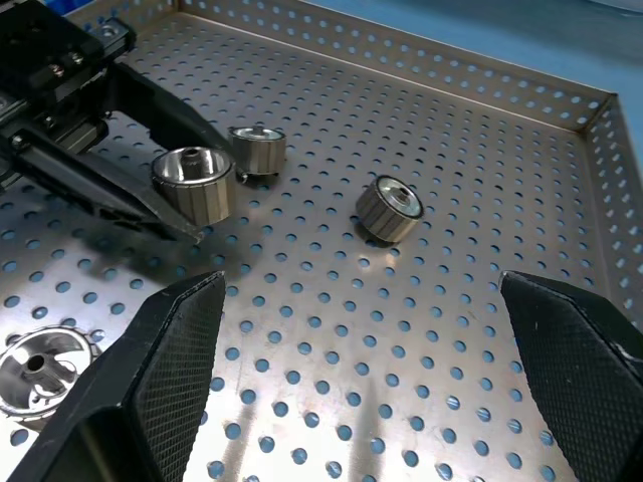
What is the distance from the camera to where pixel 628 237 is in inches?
9.43

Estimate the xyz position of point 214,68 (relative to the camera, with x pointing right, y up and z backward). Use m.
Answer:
(-0.086, 0.143, -0.325)

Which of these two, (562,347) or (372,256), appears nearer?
(562,347)

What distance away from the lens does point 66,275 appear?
19.3cm

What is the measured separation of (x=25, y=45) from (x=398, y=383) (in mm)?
208

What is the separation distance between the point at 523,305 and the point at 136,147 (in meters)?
0.25

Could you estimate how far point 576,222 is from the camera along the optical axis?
0.27 metres

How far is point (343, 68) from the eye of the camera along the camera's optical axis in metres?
0.35

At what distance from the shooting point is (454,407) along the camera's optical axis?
182 mm

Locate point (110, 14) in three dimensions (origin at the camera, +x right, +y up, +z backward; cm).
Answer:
(-16.2, 17.7, -30.2)

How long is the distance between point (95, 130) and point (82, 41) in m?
0.04

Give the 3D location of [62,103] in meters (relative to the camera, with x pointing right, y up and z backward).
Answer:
(-0.107, 0.058, -0.163)

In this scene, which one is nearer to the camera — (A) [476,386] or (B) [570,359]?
(B) [570,359]

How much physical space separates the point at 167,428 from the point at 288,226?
17.3cm

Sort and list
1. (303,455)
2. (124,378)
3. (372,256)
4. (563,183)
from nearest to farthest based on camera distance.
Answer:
(124,378) → (303,455) → (372,256) → (563,183)

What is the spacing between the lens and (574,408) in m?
0.07

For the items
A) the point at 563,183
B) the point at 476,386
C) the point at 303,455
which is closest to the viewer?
the point at 303,455

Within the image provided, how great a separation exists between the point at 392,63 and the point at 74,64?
27.2 cm

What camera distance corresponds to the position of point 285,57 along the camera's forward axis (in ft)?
1.16

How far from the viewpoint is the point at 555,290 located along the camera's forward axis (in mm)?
80

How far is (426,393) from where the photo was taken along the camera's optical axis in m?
0.19

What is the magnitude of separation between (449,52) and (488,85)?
0.04m

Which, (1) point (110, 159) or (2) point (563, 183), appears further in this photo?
(2) point (563, 183)
